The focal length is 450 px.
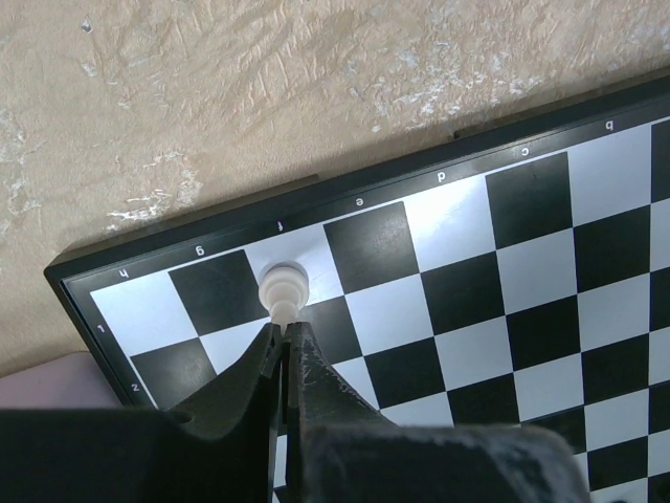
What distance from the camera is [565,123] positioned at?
0.545 feet

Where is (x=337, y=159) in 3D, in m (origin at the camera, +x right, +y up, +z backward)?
(0.001, 0.036, -0.179)

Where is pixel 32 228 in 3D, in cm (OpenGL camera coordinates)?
(-12.3, 0.9, -17.7)

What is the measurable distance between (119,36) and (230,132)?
0.163ft

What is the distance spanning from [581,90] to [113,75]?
17.7 centimetres

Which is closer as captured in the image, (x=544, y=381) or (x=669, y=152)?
(x=669, y=152)

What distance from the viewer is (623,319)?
0.203 meters

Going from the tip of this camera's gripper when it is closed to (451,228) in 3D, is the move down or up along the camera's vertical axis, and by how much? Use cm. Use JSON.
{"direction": "up", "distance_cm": 3.5}

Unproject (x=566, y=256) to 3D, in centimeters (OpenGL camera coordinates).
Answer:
(9.5, -0.2, -18.7)

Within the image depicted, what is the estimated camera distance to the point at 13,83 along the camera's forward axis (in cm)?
15.6

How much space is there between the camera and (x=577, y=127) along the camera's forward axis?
0.547ft

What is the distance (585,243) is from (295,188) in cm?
11.9

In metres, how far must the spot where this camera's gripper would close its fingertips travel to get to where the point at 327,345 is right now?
0.048

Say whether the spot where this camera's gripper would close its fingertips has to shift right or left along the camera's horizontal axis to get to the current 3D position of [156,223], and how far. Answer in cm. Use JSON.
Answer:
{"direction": "left", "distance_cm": 5.8}

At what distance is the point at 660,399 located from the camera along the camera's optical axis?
224 mm

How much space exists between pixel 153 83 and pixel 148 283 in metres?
0.075

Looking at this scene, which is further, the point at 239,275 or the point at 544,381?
the point at 544,381

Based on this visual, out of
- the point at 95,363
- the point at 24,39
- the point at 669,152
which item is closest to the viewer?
the point at 24,39

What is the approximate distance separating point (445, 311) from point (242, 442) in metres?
0.149

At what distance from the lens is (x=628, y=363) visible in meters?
0.213

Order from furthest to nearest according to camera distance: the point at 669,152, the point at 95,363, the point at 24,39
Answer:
the point at 95,363 > the point at 669,152 > the point at 24,39

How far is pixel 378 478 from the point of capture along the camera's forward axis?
0.099ft

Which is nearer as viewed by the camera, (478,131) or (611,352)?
(478,131)

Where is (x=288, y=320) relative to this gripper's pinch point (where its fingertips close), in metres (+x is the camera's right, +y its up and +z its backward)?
(-0.002, 0.003, -0.008)

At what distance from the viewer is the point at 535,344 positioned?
0.665 ft

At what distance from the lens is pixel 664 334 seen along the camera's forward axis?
20.9 cm
